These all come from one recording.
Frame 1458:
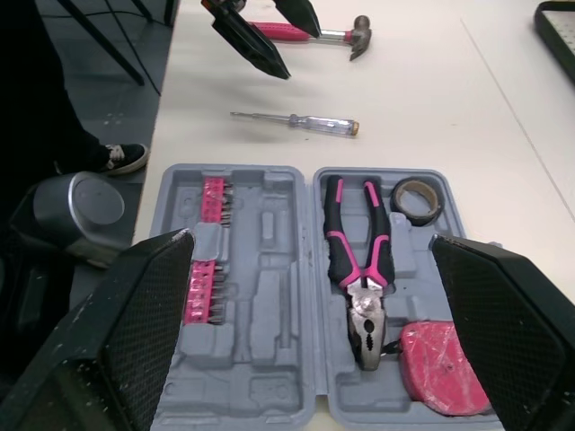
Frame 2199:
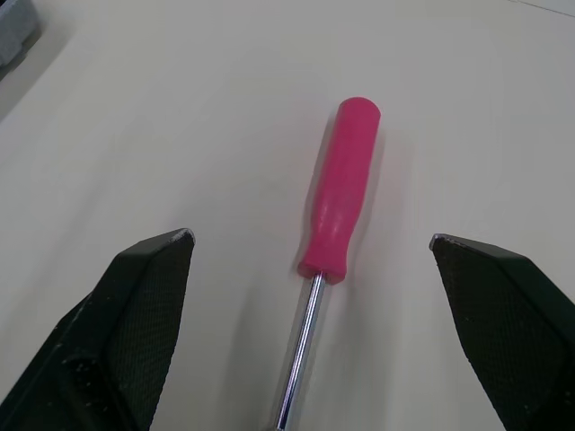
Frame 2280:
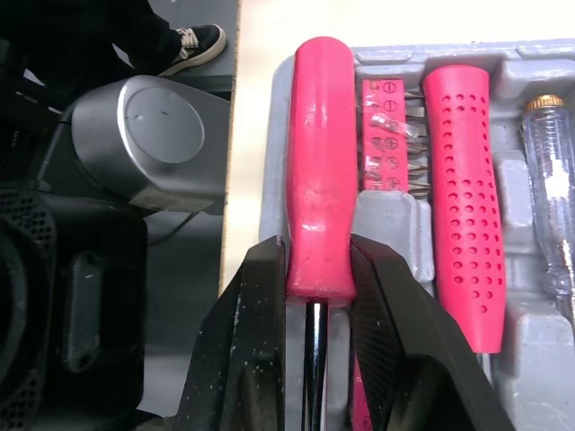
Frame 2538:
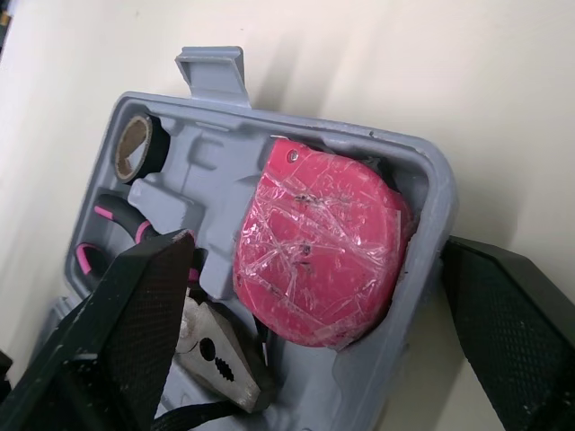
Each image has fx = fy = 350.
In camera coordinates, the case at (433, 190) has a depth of 84mm.
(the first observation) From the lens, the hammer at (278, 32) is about 434mm away.
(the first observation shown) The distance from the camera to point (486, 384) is 76mm.
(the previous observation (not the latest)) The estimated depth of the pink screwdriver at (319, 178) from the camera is 95mm.
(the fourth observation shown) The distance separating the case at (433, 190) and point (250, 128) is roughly 74mm.
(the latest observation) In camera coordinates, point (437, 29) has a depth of 110mm.
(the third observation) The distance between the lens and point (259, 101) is 161mm.
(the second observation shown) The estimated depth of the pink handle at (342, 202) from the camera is 147mm.
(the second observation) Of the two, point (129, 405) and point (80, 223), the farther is point (80, 223).
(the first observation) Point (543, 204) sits 321mm from the camera.
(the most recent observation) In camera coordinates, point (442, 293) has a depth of 98mm.
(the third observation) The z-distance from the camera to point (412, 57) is 133mm.
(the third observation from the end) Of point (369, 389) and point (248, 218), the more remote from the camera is point (248, 218).
